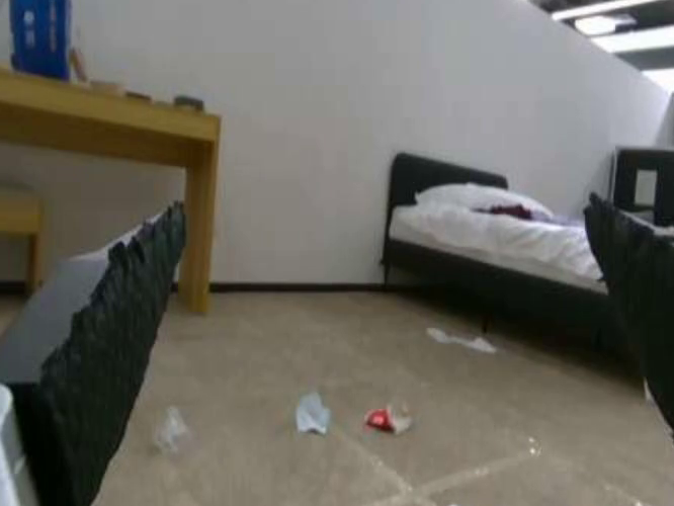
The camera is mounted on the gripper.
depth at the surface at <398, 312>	11 ft.
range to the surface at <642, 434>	6 ft.
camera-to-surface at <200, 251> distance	8 ft.
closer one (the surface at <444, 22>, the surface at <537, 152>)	The surface at <444, 22>.
